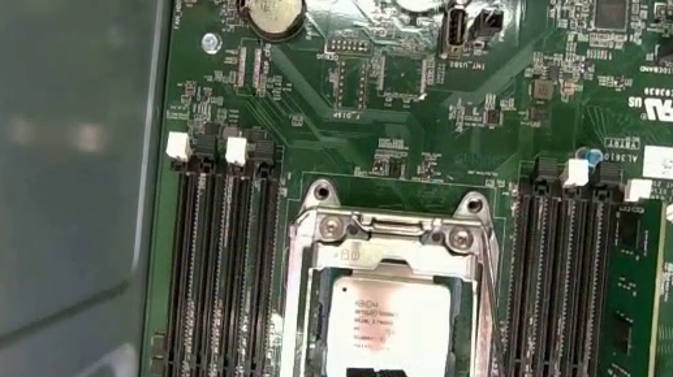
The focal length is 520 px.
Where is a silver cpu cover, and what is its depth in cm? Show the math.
Position in the image: (385, 294)
Endpoints: (285, 305), (490, 320)
Span in the image = √((490 − 285)² + (320 − 305)²) = 206 px
Actual span ≈ 7.4 cm
Depth = focal length × actual span / span in the image = 520 × 7.4 / 206 = 18.7 cm
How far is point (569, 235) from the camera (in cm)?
18.3
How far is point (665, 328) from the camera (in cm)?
18.5
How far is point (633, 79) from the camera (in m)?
0.186
